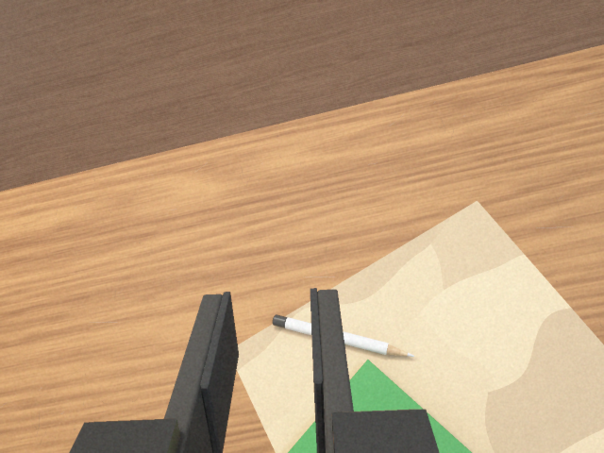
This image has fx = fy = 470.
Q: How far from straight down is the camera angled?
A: Around 26 degrees
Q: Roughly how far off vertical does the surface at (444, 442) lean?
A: Around 90 degrees
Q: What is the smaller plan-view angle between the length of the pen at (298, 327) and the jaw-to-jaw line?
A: Around 18 degrees
